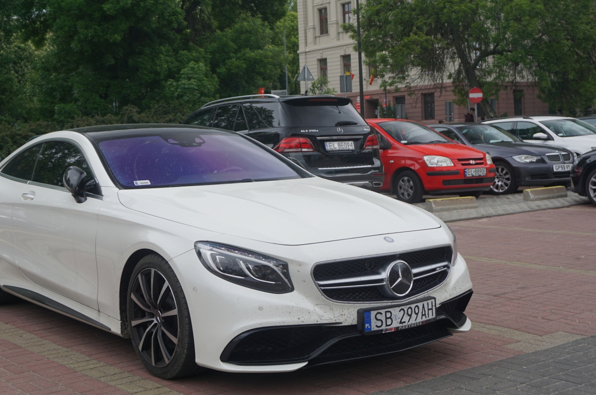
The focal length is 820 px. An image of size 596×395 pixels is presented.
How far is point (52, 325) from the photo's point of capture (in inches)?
248

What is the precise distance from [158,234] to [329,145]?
24.4 feet

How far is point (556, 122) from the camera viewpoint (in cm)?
1928

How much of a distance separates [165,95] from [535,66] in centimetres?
1607

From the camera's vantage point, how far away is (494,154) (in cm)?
1687

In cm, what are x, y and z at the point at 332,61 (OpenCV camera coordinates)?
(257, -1015, 6160)

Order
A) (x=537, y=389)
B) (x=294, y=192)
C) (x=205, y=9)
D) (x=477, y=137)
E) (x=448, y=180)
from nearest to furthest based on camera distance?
(x=537, y=389), (x=294, y=192), (x=448, y=180), (x=477, y=137), (x=205, y=9)

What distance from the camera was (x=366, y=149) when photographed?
12.3m

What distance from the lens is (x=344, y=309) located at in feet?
14.3

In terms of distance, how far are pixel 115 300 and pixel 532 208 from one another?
10.4 metres

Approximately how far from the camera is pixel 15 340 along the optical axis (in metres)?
5.80

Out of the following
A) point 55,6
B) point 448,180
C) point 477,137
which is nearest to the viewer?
point 448,180

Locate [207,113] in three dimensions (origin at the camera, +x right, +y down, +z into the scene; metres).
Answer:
(-1.49, -1.38, 13.44)

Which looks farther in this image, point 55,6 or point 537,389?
point 55,6

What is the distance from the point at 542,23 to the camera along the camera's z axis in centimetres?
3519

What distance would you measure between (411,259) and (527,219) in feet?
28.1

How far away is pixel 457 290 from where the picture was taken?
4.91 metres

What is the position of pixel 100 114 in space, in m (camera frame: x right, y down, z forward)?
(-7.03, -2.96, 29.05)

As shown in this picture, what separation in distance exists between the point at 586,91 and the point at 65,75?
72.0 feet

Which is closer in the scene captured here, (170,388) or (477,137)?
(170,388)

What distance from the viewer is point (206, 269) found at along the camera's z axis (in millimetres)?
4348

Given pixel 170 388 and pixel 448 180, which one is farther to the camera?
pixel 448 180

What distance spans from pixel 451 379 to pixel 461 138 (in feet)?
43.7
